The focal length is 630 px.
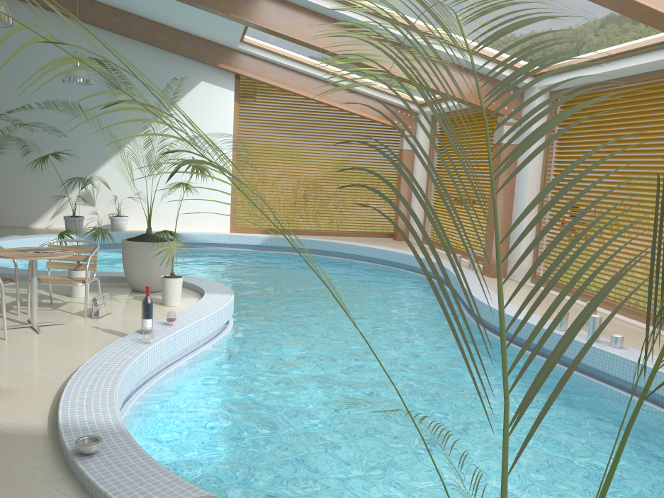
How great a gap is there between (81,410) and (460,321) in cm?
550

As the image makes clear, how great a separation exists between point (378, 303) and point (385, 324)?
126 centimetres

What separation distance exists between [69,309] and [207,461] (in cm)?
341

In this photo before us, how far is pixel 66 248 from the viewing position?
22.0 ft

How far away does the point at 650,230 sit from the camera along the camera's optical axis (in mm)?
7960

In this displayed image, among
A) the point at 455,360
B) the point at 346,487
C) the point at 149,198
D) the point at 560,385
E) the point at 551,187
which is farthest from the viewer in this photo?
the point at 149,198

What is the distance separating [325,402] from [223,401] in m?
0.83

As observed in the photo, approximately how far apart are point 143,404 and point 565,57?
1655 centimetres

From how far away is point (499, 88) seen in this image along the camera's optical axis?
4.26ft

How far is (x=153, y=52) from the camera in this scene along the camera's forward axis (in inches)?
545

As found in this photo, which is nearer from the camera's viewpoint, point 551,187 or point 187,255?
point 551,187

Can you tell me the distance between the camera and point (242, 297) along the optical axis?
29.7 feet

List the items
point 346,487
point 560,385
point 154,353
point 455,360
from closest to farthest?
point 560,385, point 346,487, point 154,353, point 455,360

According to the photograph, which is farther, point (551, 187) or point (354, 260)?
point (354, 260)

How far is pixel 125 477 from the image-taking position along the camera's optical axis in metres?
3.06

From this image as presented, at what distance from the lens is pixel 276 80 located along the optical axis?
1417 cm

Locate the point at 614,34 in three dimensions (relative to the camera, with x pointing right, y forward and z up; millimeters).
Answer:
(7355, 16569, 5585)

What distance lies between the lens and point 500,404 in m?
5.33

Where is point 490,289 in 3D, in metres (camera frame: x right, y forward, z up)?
(2.35, 9.36, -0.60)

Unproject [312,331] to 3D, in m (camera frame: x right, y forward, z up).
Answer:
(-0.23, 7.37, -0.97)

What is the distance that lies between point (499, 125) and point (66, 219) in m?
13.1

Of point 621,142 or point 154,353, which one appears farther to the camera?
point 621,142

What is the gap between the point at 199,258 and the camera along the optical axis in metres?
12.5
